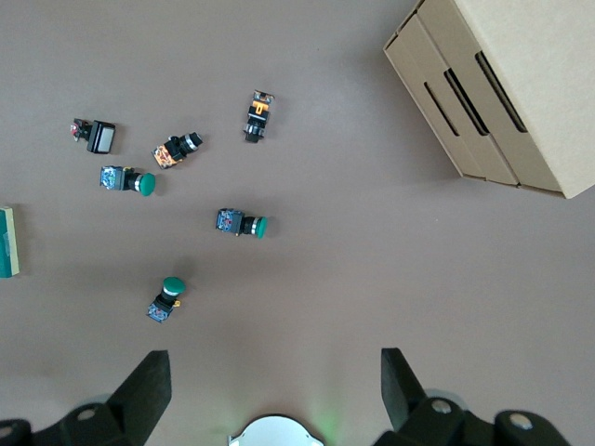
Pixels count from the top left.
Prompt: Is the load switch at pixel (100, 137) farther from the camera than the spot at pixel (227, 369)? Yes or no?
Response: no

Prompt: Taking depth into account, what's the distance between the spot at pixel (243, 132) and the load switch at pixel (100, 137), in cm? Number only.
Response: 22

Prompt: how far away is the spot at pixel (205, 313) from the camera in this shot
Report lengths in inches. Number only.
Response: 26

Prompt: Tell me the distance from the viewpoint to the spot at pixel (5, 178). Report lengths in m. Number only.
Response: 0.61

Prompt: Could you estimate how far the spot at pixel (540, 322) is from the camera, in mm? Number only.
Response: 645

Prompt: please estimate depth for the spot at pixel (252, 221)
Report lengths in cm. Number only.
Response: 59

